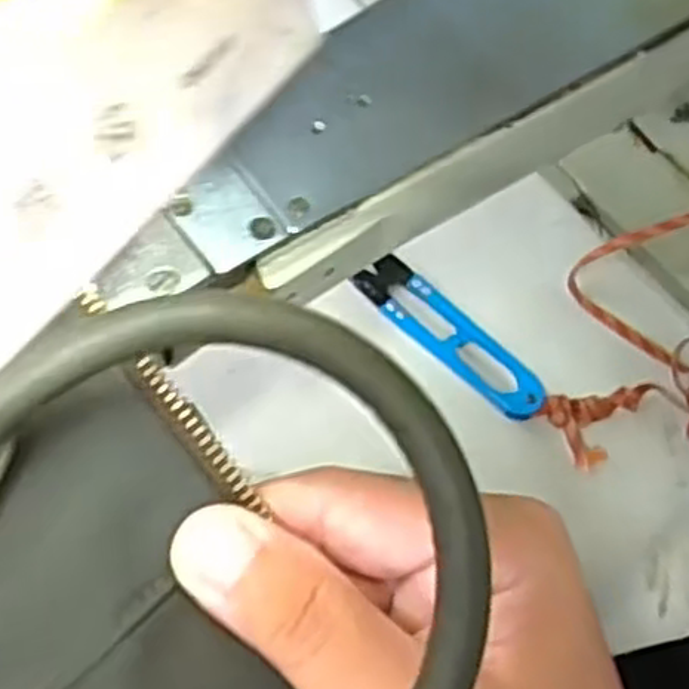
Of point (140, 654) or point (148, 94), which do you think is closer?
point (148, 94)

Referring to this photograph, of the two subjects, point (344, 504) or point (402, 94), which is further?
point (402, 94)

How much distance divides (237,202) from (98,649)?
4.21 inches

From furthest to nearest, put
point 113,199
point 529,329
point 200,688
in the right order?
point 529,329
point 200,688
point 113,199

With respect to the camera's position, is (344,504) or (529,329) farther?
(529,329)

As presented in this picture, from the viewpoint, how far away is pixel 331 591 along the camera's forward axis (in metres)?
0.204

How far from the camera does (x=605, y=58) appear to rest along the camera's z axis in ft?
0.908

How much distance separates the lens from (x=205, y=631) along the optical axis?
0.212 m

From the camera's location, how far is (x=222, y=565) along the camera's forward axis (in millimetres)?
209

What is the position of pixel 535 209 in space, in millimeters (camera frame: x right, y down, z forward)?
(80, -57, 415)

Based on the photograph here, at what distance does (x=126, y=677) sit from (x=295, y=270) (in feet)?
0.335

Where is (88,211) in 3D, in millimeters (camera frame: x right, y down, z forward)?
(-29, -15, 111)

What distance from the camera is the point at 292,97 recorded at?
25.8cm

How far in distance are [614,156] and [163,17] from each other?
12.86 inches

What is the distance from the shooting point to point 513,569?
0.699 feet

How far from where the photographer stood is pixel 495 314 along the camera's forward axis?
414 mm

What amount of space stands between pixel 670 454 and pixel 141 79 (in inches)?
11.81

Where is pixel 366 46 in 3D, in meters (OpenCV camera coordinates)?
(0.006, -0.081, 0.266)

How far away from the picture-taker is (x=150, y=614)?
0.212 metres

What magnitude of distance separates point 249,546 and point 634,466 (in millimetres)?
197

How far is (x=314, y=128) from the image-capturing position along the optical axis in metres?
0.255

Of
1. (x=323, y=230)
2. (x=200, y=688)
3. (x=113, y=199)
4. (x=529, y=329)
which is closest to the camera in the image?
(x=113, y=199)

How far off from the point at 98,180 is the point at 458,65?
0.180m
